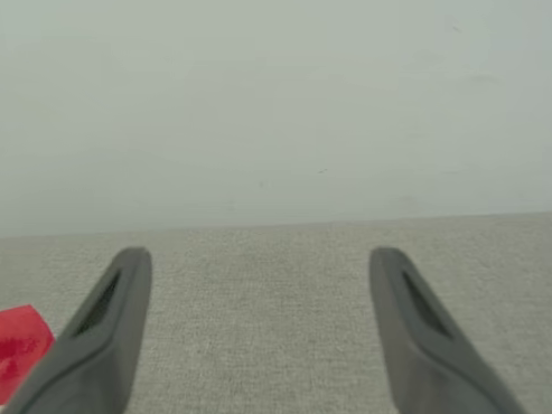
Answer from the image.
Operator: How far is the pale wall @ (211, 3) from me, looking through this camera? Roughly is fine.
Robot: About 55 cm
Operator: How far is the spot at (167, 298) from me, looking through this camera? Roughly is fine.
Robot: About 34 cm
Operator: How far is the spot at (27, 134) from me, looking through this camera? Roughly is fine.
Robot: About 62 cm
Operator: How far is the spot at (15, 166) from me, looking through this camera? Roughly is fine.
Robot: About 63 cm
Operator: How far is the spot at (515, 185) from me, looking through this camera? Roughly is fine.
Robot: About 60 cm
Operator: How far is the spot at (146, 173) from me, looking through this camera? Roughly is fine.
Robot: About 62 cm
